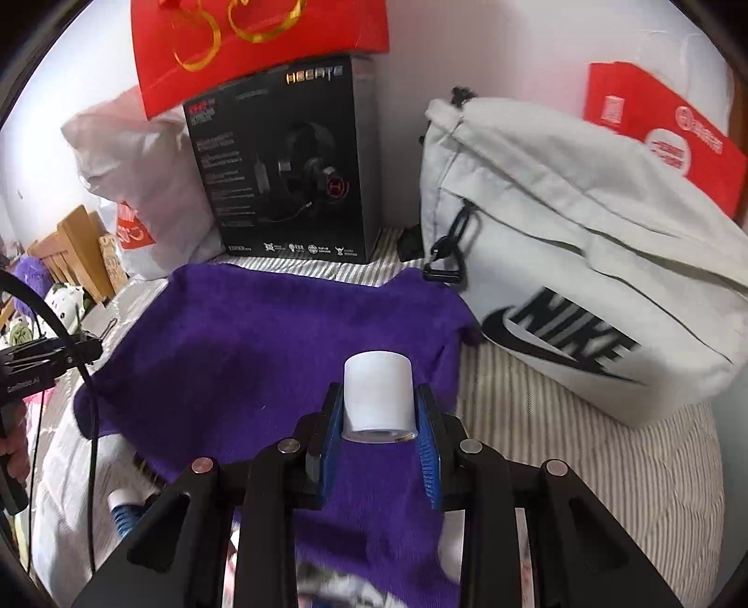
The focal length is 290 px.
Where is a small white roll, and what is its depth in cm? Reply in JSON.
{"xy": [377, 385], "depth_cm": 10.3}
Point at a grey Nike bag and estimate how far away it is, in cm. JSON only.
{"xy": [606, 271], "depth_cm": 14.2}
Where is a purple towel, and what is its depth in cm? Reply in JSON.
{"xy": [216, 372], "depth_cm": 23.3}
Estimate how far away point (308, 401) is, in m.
0.21
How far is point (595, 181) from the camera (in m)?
0.15
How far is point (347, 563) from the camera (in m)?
0.13
